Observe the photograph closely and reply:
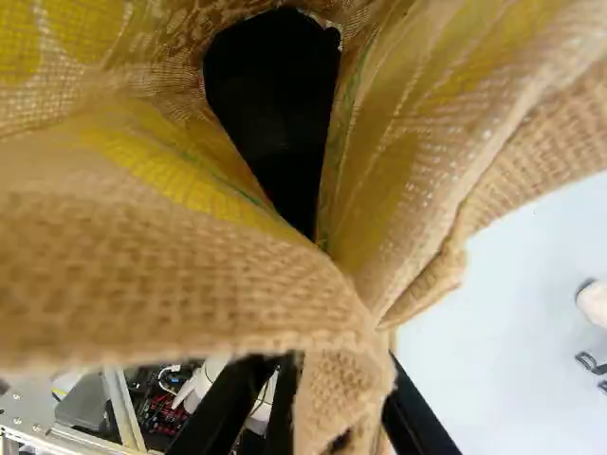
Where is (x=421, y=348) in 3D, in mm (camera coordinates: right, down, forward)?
(447, 458, 940)

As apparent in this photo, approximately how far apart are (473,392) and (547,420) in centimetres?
67.4

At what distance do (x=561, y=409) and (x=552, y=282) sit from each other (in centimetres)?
98.6

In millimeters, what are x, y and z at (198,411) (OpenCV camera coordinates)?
(-45, 68, 88)

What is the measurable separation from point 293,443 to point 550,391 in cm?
178.9

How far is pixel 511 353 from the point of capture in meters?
0.99

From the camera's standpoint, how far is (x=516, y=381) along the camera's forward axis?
1068mm

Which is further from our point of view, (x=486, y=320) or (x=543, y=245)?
(x=486, y=320)

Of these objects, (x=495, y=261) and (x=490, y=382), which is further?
(x=490, y=382)

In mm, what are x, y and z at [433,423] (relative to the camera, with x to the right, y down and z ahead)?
(45, 69, 84)

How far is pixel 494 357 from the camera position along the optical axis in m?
0.99

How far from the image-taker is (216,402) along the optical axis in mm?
91

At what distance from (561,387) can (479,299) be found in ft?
2.98

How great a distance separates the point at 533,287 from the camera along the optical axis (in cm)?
86.5

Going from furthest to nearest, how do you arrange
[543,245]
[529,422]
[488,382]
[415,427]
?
1. [529,422]
2. [488,382]
3. [543,245]
4. [415,427]

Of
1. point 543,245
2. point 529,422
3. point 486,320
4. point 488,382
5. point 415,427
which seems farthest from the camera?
point 529,422

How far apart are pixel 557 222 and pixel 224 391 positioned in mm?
1108

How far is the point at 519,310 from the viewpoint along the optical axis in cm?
90.1

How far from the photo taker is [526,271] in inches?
32.82

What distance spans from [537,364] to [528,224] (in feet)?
2.54

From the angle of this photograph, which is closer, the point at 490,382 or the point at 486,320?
the point at 486,320

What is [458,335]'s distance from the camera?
0.93 metres

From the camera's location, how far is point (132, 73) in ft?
0.38
